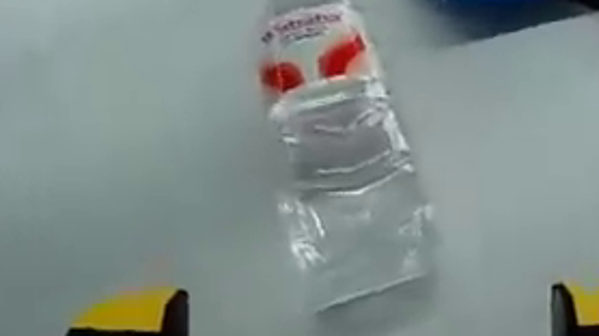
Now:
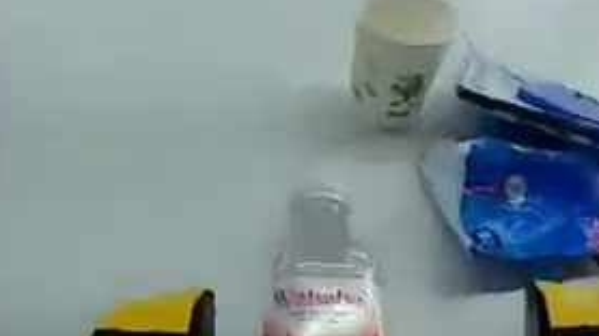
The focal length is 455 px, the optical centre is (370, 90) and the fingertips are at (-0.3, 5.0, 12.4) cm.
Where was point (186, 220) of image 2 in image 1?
[185, 56]
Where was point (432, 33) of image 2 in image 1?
out of view
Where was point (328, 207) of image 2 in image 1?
out of view
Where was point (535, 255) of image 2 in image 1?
out of view
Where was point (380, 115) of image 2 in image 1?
out of view
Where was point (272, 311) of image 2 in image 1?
[263, 51]
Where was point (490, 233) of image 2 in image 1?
out of view
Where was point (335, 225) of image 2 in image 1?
out of view
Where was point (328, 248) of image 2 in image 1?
out of view
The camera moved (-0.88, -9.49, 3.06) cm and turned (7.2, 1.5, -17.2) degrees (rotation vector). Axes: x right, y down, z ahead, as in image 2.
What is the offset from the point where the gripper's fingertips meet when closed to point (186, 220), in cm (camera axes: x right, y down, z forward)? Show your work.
Match in image 1: (185, 56)
Lens distortion: too large to triangulate
Estimated depth ≈ 23.5 cm
Right of the camera ≈ -10.4 cm
Down from the camera ≈ 7.4 cm
Offset = (right, down, depth) - fingertips = (-10.4, 7.4, 23.5) - (-0.3, 5.0, 12.4) = (-10.1, 2.4, 11.1) cm
Between the fingers? no
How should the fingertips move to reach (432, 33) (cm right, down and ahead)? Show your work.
Match in image 1: out of view, so can't triangulate
Estimated depth ≈ 28.0 cm
Right of the camera = (x - centre x) * depth / focal length = (432 - 370) * 28.0 / 455 = 3.8 cm
Down from the camera = (y - centre y) * depth / focal length = (33 - 90) * 28.0 / 455 = -3.5 cm
Offset = (right, down, depth) - fingertips = (3.8, -3.5, 28.0) - (-0.3, 5.0, 12.4) = (4.1, -8.5, 15.6) cm
Between the fingers? no
